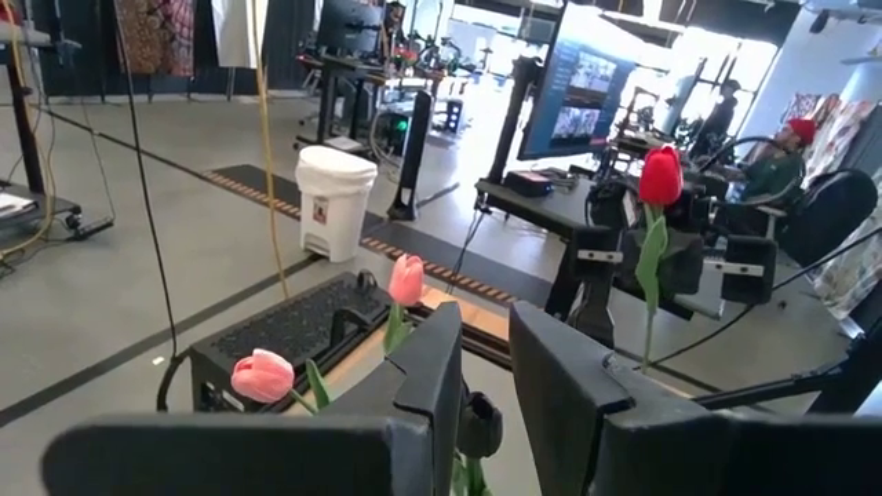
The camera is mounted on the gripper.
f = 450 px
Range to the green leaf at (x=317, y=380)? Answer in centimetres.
about 38.6 centimetres
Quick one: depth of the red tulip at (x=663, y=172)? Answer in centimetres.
about 35.3 centimetres
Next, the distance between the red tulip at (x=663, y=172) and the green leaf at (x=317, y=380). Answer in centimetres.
about 33.5 centimetres
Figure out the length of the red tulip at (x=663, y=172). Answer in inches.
about 1.8 inches
